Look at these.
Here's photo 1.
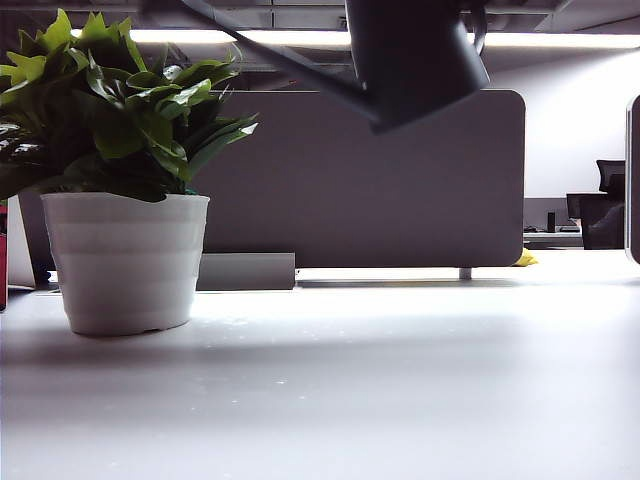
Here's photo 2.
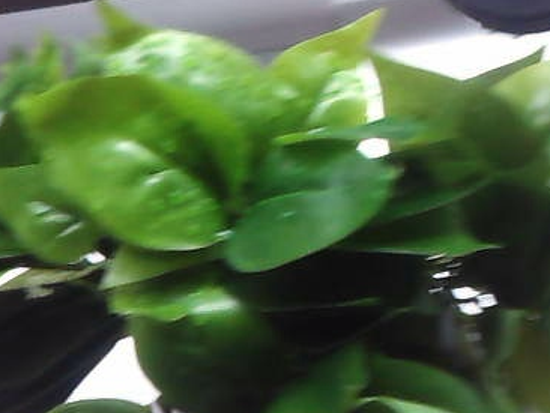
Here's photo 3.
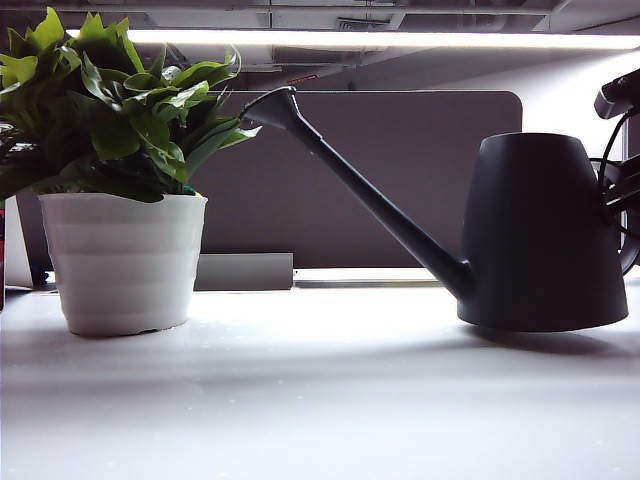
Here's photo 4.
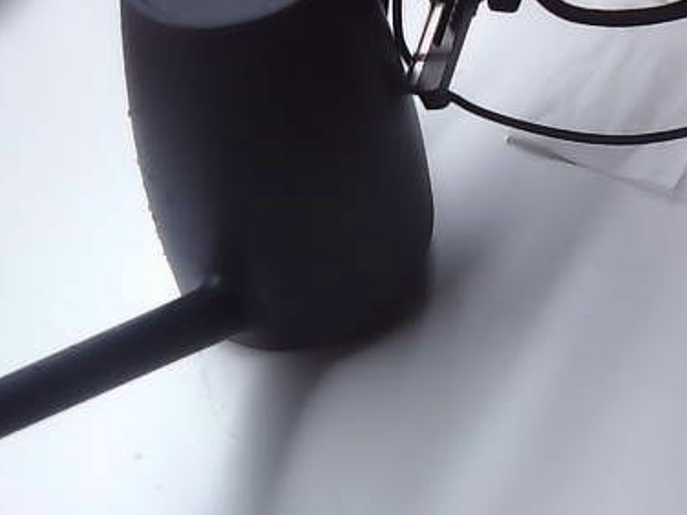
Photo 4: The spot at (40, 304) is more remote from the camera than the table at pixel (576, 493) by 8.2cm.
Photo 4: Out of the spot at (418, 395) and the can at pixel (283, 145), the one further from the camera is the spot at (418, 395).
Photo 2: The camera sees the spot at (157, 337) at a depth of 19.9cm.
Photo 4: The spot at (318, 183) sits 34.0cm from the camera.
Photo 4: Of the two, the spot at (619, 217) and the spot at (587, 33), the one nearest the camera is the spot at (619, 217).
